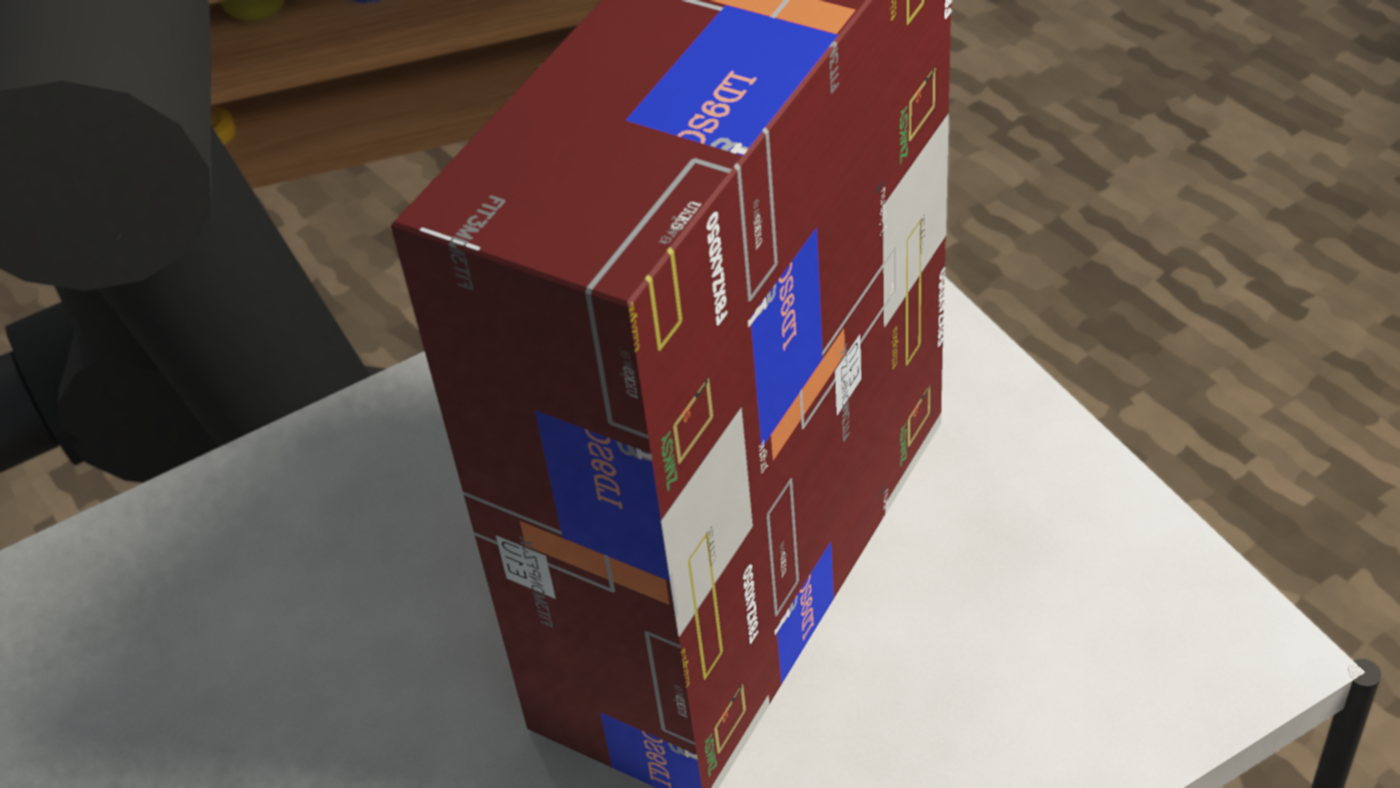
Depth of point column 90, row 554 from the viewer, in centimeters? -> Measured from the camera, point column 90, row 554 is 60.0 cm away.
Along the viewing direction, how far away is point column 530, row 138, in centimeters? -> Point column 530, row 138 sits 41.1 cm from the camera.
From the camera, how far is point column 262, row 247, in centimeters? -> Point column 262, row 247 lies at roughly 81.6 cm from the camera.
